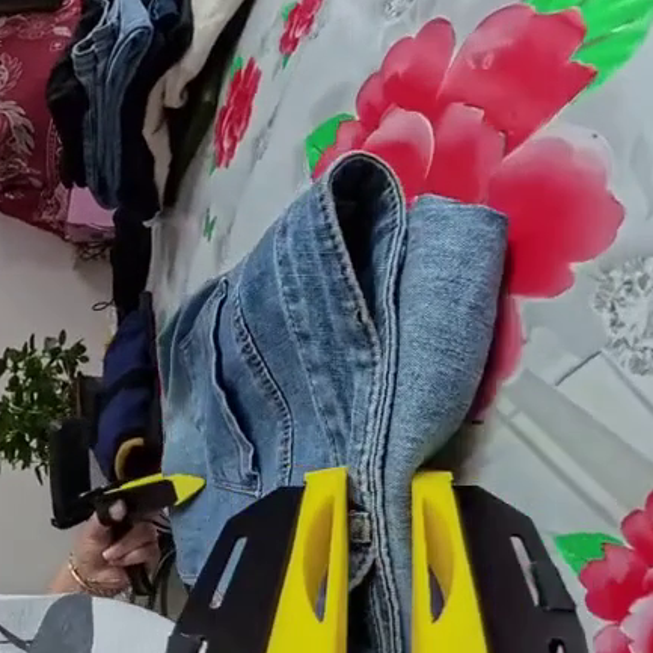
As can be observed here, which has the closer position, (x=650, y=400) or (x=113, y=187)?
(x=650, y=400)

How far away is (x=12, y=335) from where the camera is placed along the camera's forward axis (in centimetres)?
139.3

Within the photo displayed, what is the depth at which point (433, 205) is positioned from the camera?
149 mm

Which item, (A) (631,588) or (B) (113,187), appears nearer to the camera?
(A) (631,588)

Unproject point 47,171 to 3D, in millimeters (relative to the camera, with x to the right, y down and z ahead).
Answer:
(-885, -575, 1234)

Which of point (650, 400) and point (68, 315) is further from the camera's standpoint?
point (68, 315)

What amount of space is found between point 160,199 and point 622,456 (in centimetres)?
78.3

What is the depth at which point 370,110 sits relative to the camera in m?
0.24

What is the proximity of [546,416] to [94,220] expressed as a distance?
132.1 cm

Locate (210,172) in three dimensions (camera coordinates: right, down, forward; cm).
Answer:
(-15.0, -21.1, 56.0)

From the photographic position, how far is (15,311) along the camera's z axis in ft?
4.63

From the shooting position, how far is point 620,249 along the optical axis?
0.12 metres

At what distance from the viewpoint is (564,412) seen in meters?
0.12

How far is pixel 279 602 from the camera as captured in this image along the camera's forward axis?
2.61 inches

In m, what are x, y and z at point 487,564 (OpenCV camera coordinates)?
(0.033, 0.046, 0.071)

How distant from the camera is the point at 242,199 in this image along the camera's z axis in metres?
0.43

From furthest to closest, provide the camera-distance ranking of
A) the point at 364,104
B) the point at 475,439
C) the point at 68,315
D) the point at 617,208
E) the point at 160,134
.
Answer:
the point at 68,315 → the point at 160,134 → the point at 364,104 → the point at 475,439 → the point at 617,208

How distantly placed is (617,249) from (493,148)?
7.0cm

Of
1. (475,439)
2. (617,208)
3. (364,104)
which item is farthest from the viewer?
(364,104)

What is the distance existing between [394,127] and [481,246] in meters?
0.12

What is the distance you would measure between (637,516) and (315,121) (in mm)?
306

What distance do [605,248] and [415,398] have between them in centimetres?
7.9

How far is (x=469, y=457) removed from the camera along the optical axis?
0.510 feet
